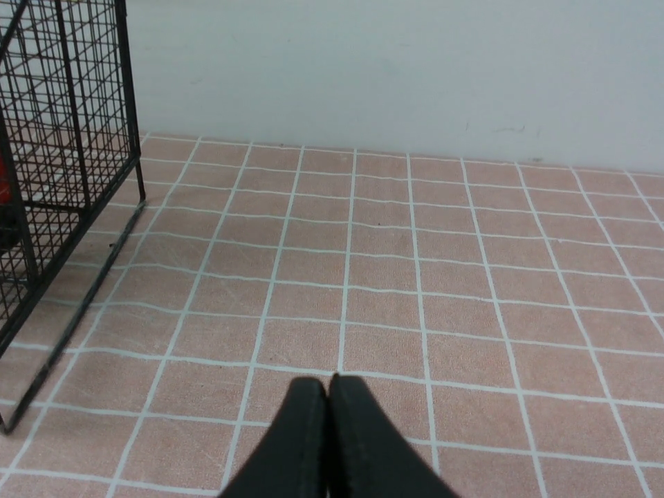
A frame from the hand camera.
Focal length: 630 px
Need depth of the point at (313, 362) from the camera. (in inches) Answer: 14.1 inches.
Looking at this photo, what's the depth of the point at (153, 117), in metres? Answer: 0.604 metres.
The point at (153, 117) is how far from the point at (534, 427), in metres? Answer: 0.447 metres.
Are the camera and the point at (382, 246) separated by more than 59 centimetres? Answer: No.
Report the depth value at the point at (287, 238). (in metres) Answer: 0.465 metres.
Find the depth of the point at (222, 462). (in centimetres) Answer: 29.5 centimetres.
